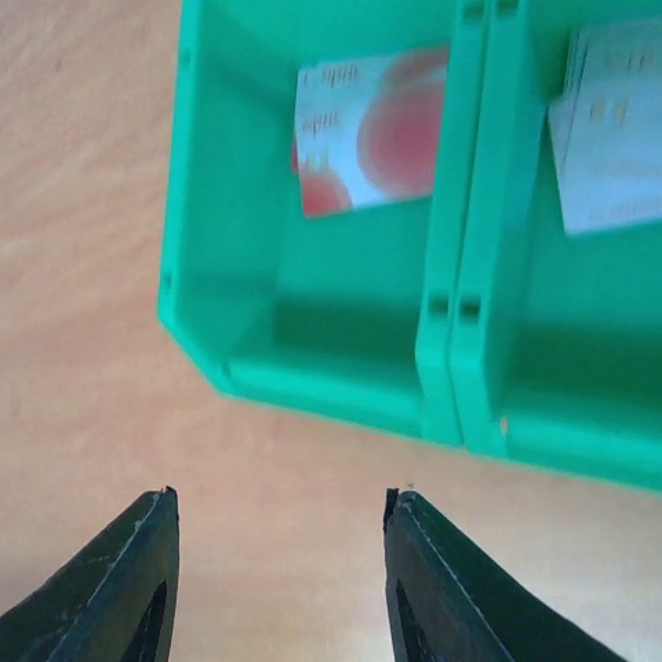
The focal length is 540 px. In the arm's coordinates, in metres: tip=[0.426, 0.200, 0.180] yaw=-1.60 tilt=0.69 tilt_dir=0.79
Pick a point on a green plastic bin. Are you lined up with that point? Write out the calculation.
Green plastic bin: at (301, 313)
Spot straight below the gripper: (447, 423)
Error right in the picture ≈ -0.086 m
Error up in the picture ≈ 0.040 m
Picture right, in the arm's axes = (cos(yaw), sin(yaw)) = (cos(-1.60), sin(-1.60)) = (-0.029, -1.000)
Picture up, in the arm's axes = (-sin(yaw), cos(yaw)) = (1.000, -0.029)
Move = error right * picture right + error up * picture up = -0.086 * (-0.029, -1.000) + 0.040 * (1.000, -0.029) = (0.042, 0.085) m
Target = tip + move = (0.426, 0.200) + (0.042, 0.085) = (0.468, 0.285) m
Distance to move = sqrt(0.042^2 + 0.085^2) = 0.095 m
Lined up (within 0.02 m)? 0.095 >= 0.02, so no
